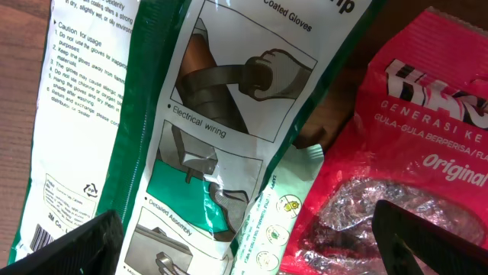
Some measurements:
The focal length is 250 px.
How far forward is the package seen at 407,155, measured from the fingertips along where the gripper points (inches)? 1.0
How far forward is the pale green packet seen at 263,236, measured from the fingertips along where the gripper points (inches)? 1.0
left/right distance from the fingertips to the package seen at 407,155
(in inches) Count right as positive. 2.9
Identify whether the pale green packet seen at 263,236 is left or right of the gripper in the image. right
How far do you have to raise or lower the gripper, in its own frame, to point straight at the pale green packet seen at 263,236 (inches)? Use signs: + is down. 1.3
